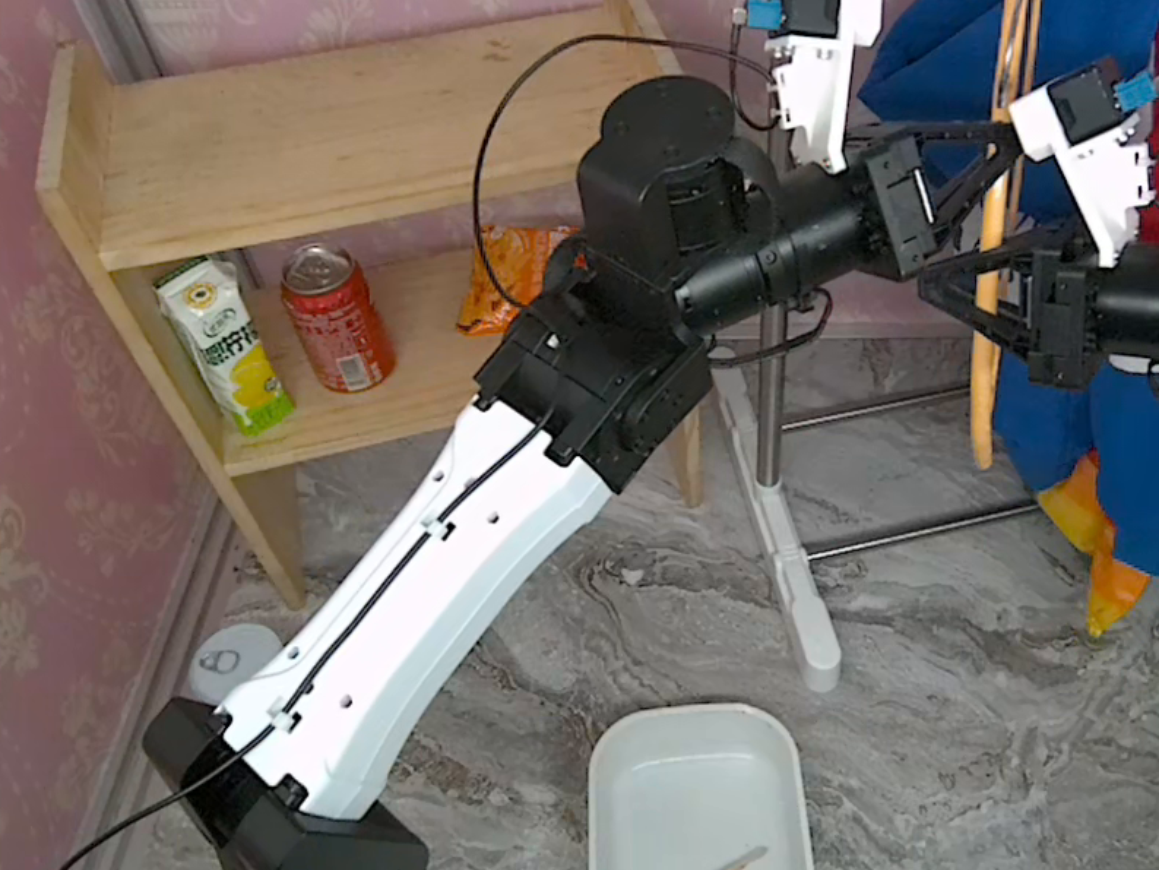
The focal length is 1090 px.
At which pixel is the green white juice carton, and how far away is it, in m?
(208, 300), 0.772 m
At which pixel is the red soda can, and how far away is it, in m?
(335, 312), 0.819 m
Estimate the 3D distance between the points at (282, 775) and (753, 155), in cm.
31.0
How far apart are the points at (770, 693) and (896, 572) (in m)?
0.18
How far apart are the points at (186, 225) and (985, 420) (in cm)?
51.3
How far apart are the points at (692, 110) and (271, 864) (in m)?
0.34
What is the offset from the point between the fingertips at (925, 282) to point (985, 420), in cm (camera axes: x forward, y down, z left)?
3.0, 7.5, -4.0
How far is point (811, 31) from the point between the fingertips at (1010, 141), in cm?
12.6
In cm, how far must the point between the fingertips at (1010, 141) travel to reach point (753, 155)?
18.3
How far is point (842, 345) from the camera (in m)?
1.23
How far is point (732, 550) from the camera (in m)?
1.05
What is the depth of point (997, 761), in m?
0.92
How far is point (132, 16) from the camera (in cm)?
95.0
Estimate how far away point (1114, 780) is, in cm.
90.7
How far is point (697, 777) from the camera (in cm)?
90.9
